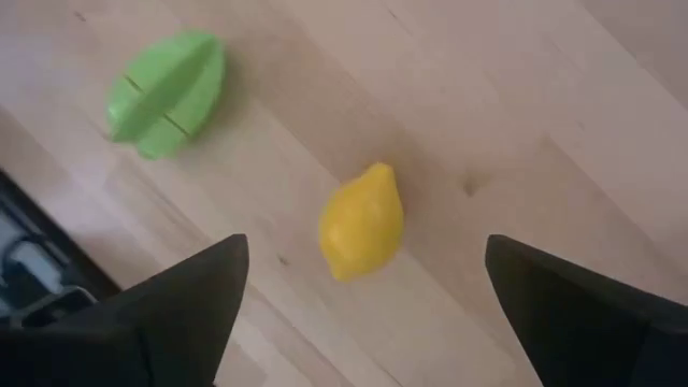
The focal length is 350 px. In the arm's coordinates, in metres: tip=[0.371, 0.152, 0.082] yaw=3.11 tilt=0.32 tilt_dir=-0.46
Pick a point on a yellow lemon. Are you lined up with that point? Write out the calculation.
Yellow lemon: pixel (361, 218)
Where the gripper would land: (411, 191)
Offset right in the picture: about -0.019 m
Offset up in the picture: about -0.006 m
Picture right, in the arm's axes = (cos(yaw), sin(yaw)) = (cos(3.11), sin(3.11)) = (-1.000, 0.032)
Picture up, in the arm's axes = (-sin(yaw), cos(yaw)) = (-0.032, -1.000)
Move = offset right * picture right + offset up * picture up = -0.019 * (-1.000, 0.032) + (-0.006) * (-0.032, -1.000) = (0.019, 0.005) m
New position = tip + move = (0.371, 0.152) + (0.019, 0.005) = (0.390, 0.157) m
Length of the move = sqrt(0.019^2 + 0.005^2) = 0.01965 m
Lined up (within 0.02 m)? 0.01965 < 0.02, so yes
